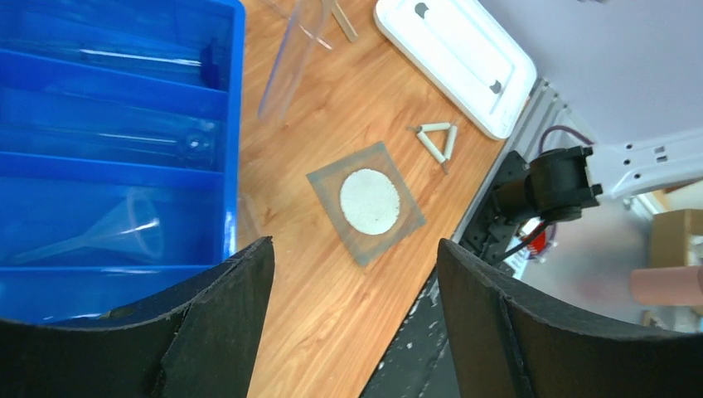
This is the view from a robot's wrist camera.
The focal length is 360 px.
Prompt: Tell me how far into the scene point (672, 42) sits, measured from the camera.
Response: 22in

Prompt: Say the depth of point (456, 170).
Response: 21in

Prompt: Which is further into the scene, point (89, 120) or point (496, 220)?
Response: point (496, 220)

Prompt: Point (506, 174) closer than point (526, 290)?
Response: nope

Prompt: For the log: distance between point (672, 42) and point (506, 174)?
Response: 13in

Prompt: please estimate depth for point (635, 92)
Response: 25in

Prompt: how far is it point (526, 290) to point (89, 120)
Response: 16in

